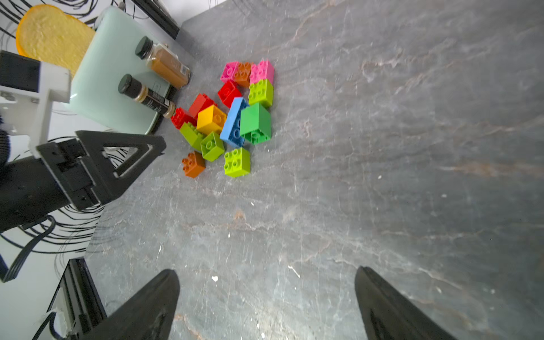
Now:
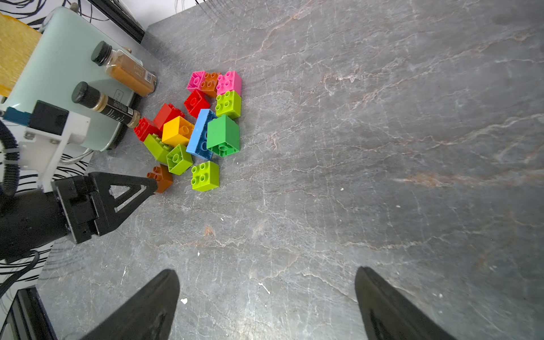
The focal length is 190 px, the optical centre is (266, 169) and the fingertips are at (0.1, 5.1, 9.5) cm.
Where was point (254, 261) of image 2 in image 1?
[283, 245]
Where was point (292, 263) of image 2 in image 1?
[324, 249]
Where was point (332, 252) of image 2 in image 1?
[367, 240]
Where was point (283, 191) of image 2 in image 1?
[315, 178]
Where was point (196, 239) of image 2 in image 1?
[227, 222]
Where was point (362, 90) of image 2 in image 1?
[405, 75]
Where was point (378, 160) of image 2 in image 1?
[421, 147]
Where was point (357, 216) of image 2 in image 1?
[396, 205]
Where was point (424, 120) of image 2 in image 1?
[479, 105]
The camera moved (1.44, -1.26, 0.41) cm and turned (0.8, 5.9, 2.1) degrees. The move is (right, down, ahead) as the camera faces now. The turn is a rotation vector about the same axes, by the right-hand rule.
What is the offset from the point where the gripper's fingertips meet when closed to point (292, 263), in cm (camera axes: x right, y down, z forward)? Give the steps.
Same point in image 1: (324, 249)
Lens distortion: small
Corrected for the turn = (324, 249) rotated by (-0.8, -5.9, -2.1) degrees = (306, 248)
Disparity in y = 248 − 263 = -15 px
Pixels from centre = 248 − 169 = 79 px
Depth = (focal length × move down − pixels from centre × move ahead) ÷ disparity = (190 × (-1.26) − 79 × 0.41) ÷ (-15) = (-239.4 − 32.39) ÷ (-15) = -271.79 ÷ (-15) = 18.1 cm
Right of the camera ≈ 2.5 cm
Down from the camera ≈ 8.4 cm
From the fingertips = (right, down, depth) − fingertips = (2.5, 8.4, 18.1) − (0.1, 5.1, 9.5) = (2.4, 3.3, 8.6) cm
Would the fingertips close on that exact spot? no
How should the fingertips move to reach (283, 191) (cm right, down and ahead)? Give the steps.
Same point in image 1: (315, 178)
Lens distortion: small
Corrected for the turn = (315, 178) rotated by (-0.8, -5.9, -2.1) degrees = (295, 179)
Disparity in x = 295 − 283 = 12 px
Pixels from centre = 295 − 266 = 29 px
Depth = (focal length × move right − pixels from centre × move ahead) ÷ disparity = (190 × 1.44 − 29 × 0.41) ÷ 12 = (273.6 − 11.89) ÷ 12 = 261.71 ÷ 12 = 21.8 cm
Right of the camera = (x − centre x) × depth ÷ focal length = (283 − 266) × 21.8 ÷ 190 = 2.0 cm
Down from the camera = (y − centre y) × depth ÷ focal length = (191 − 169) × 21.8 ÷ 190 = 2.5 cm
From the fingertips = (right, down, depth) − fingertips = (2.0, 2.5, 21.8) − (0.1, 5.1, 9.5) = (1.9, -2.6, 12.3) cm
Would the fingertips close on that exact spot? no
